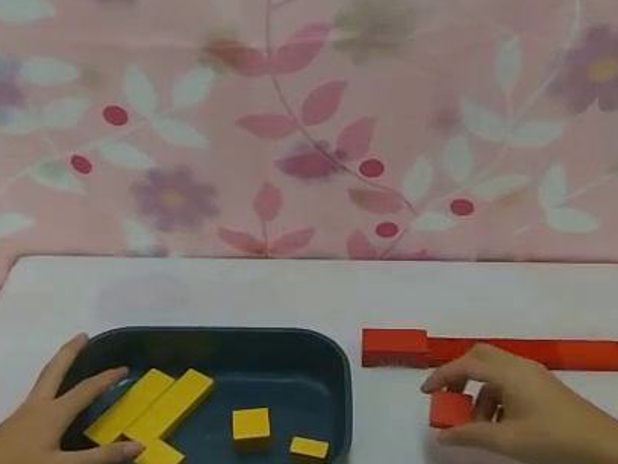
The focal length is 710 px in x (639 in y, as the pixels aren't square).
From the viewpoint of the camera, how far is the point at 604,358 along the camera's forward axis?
65.4cm

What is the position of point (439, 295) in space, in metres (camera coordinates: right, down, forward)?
(0.133, 0.073, 0.736)

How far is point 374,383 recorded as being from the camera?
0.649 meters

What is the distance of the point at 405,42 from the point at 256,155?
18.8 cm

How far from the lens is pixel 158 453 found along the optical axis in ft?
1.837

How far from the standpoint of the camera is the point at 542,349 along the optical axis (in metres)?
0.672

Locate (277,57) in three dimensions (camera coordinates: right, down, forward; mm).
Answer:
(-28, -169, 616)

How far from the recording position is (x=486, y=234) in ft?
2.510

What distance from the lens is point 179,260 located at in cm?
80.7

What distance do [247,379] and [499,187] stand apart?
0.326 meters

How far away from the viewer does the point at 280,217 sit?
0.757m

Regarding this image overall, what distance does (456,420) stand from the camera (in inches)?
21.70

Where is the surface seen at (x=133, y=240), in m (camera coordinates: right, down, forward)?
(-0.199, 0.010, 0.792)

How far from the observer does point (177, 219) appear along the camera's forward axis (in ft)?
2.517

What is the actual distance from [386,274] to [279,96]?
0.255 m

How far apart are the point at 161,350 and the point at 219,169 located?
0.677ft
